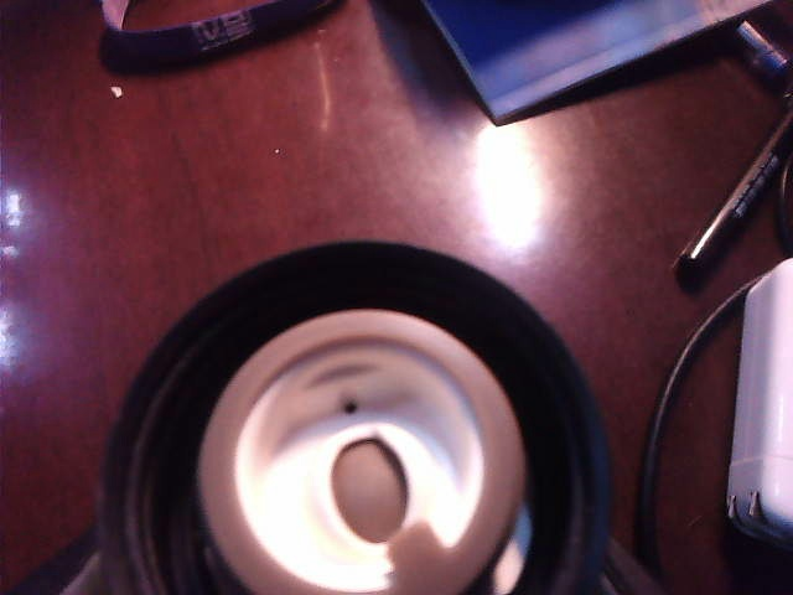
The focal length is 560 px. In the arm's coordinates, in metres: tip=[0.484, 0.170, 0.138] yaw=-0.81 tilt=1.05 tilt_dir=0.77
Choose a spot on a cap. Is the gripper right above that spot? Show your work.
Cap: pixel (358, 448)
Going straight down, the gripper lands at: (350, 515)
Gap right in the image ≈ 0.003 m
Gap up in the image ≈ 0.005 m
Image right, in the arm's axes = (cos(yaw), sin(yaw)) = (cos(-0.81), sin(-0.81)) = (0.689, -0.724)
Image up, in the arm's axes = (-sin(yaw), cos(yaw)) = (0.724, 0.689)
Move = gap right × image right + gap up × image up = 0.003 × (0.689, -0.724) + 0.005 × (0.724, 0.689) = (0.006, 0.001) m
Target = tip + move = (0.484, 0.170) + (0.006, 0.001) = (0.490, 0.171) m
Length of the move = √(0.006² + 0.001²) = 0.006 m
Lined up (within 0.02 m)? 0.006 < 0.02, so yes
